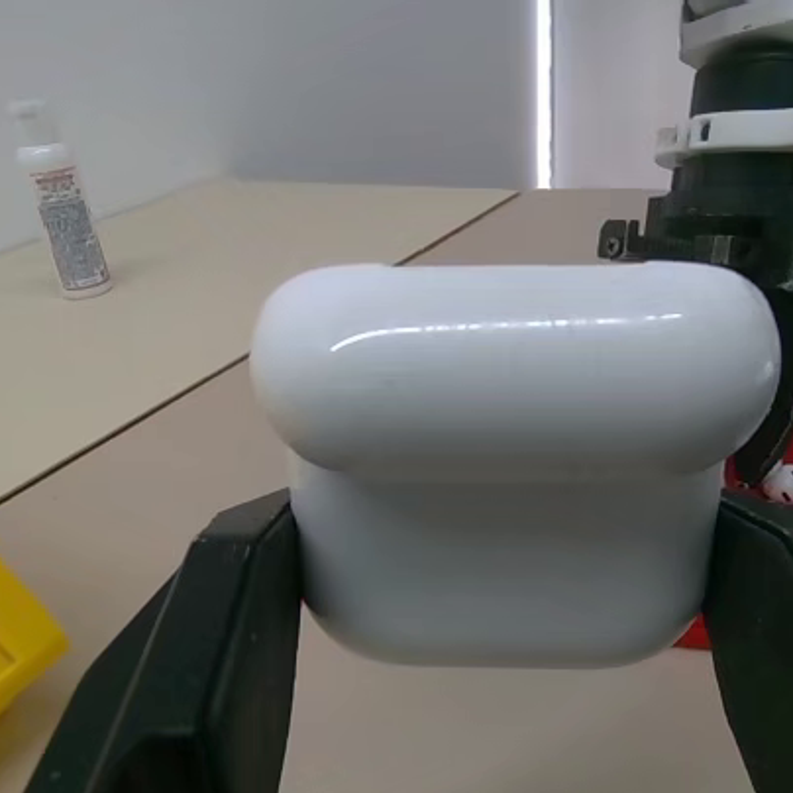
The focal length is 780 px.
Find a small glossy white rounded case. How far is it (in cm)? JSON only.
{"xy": [511, 436], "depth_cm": 7.5}
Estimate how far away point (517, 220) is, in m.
0.645
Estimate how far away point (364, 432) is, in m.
0.076
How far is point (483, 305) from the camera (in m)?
0.076
